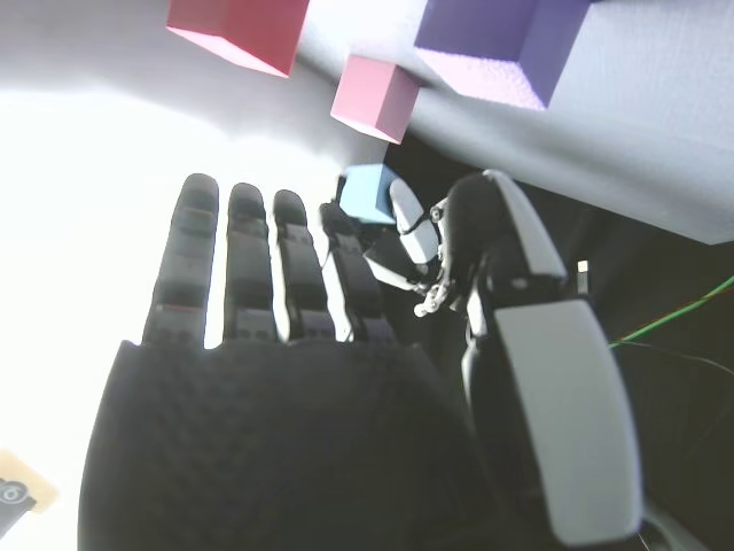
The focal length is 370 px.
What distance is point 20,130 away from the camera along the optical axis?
30.2 cm

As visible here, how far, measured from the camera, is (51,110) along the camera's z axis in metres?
0.312

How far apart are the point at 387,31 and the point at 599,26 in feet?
0.582

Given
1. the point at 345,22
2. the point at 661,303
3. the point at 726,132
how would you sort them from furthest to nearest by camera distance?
the point at 661,303, the point at 345,22, the point at 726,132

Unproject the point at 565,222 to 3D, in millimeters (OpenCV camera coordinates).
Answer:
(454, -170, 831)

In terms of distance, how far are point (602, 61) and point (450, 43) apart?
0.393 ft

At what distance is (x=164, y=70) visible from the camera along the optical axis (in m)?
0.369

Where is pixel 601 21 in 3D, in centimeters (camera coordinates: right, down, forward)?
(10.9, -12.9, 16.1)

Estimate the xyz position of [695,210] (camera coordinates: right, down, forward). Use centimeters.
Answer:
(41.5, -10.8, 44.1)

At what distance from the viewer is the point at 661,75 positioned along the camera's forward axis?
0.185 meters

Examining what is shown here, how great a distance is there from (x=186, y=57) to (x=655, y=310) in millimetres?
894

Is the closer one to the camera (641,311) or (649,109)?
(649,109)

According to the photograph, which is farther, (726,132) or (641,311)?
(641,311)

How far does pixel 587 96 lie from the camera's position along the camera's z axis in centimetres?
25.3

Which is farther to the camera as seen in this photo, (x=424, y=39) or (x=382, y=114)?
(x=382, y=114)

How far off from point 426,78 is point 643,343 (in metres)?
0.686

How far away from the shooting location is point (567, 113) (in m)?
0.302

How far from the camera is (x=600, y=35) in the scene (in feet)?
0.569

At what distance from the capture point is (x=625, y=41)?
0.170 m

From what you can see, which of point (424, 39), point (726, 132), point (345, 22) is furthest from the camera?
point (345, 22)

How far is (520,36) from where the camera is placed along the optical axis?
12.7cm

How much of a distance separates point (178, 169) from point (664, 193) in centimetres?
58.1

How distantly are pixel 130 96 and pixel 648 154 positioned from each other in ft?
1.647
